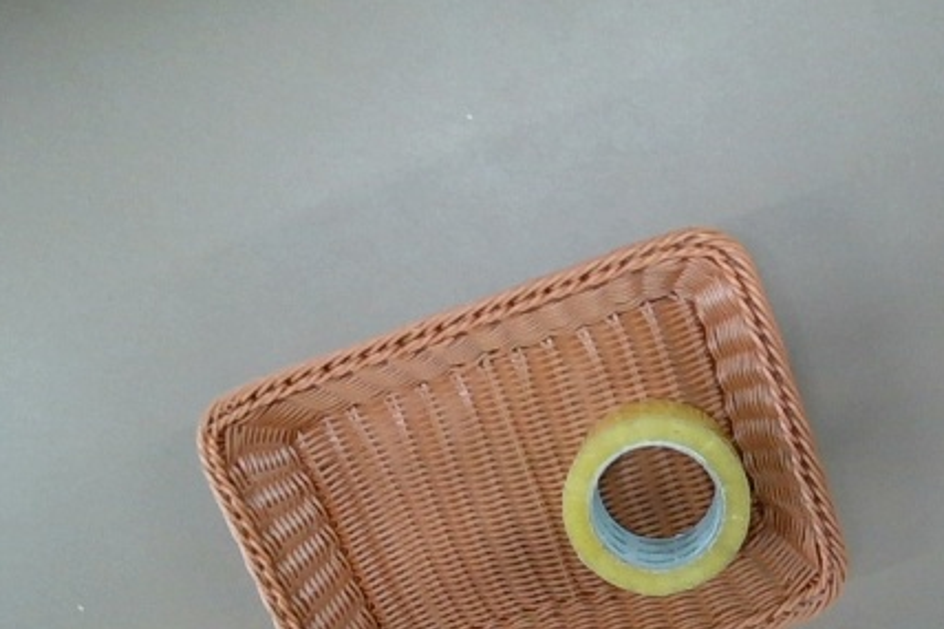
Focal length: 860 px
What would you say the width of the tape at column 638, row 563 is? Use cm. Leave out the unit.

11.2

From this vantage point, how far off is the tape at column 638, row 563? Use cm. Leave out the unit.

52.6

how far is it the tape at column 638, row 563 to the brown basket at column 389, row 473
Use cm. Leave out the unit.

17.7

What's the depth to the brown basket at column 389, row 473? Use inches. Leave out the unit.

22.5

